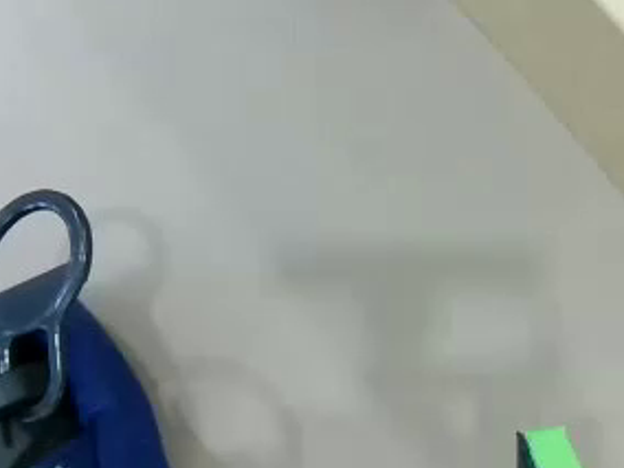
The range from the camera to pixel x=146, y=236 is 261 mm.
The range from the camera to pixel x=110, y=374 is 211 mm.
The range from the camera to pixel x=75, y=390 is 189 mm.
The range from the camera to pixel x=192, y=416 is 252 mm.
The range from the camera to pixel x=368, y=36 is 259 mm.
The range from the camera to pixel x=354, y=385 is 248 mm.
